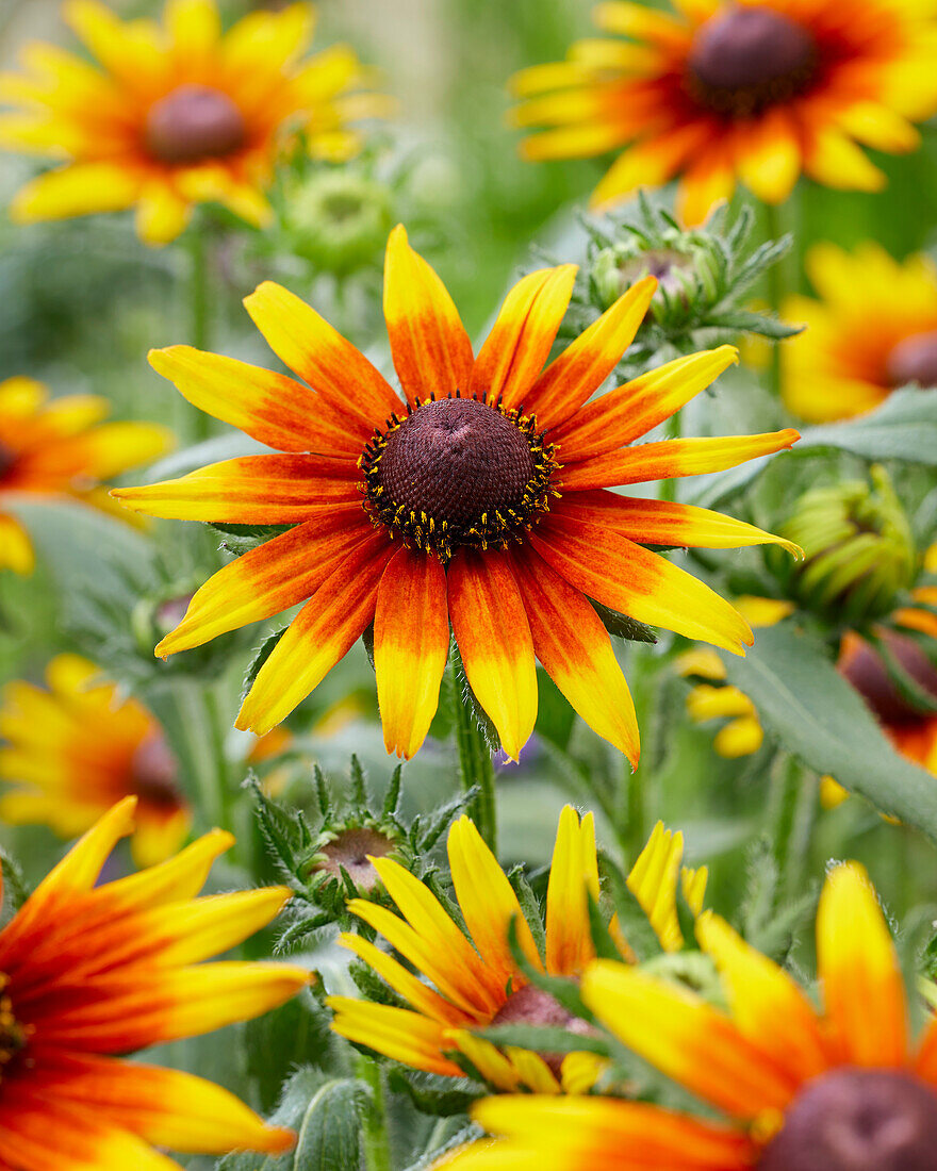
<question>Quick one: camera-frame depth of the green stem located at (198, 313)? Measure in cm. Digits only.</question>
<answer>42.2</answer>
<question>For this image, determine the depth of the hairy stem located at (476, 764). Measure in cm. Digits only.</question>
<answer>26.2</answer>
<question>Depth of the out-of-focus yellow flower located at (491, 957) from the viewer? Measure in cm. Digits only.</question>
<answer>23.1</answer>
